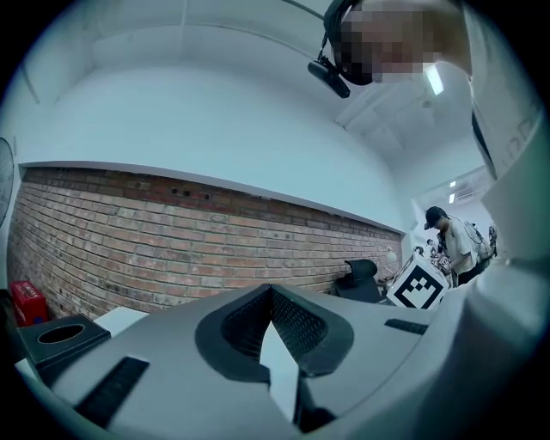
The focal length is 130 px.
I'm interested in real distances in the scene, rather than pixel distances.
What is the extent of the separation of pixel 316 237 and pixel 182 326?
1.042 metres

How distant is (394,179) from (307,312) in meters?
3.594

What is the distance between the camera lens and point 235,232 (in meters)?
0.754

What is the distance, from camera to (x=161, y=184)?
62.9 cm

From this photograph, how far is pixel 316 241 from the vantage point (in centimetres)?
99.9

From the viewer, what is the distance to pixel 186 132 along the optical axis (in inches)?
24.44

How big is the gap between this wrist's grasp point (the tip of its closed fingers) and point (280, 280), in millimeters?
765

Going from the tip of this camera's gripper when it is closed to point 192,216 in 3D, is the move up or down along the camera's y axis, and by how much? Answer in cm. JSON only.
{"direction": "up", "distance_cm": 7.1}

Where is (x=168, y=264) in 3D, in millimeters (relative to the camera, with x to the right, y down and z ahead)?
(-567, 236, 559)

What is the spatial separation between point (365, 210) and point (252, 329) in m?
1.515

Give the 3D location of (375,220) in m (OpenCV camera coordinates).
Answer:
(1.175, 0.004, 1.293)

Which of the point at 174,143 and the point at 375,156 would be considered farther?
the point at 375,156

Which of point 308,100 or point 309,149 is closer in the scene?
point 309,149

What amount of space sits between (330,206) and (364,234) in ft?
2.556

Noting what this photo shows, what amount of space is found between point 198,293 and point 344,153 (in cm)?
187.6

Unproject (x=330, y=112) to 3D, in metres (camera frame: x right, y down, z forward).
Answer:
(0.857, -1.681, 1.581)

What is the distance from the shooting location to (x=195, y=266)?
0.615 m

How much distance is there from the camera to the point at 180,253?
0.600 meters

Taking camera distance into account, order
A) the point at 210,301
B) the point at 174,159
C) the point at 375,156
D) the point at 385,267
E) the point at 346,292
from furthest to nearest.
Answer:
the point at 375,156
the point at 385,267
the point at 346,292
the point at 174,159
the point at 210,301

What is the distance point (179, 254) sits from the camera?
0.594 meters

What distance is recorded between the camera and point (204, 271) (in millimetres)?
627

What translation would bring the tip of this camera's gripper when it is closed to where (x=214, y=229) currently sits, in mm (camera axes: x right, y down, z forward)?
(-360, -1, 599)

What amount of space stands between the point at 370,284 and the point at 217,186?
57.26 inches

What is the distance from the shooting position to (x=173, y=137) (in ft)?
1.898

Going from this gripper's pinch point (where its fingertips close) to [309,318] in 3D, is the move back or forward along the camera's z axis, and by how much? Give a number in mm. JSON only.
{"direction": "back", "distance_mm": 44}

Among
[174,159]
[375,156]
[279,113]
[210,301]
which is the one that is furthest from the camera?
[375,156]

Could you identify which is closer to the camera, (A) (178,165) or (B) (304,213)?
(A) (178,165)
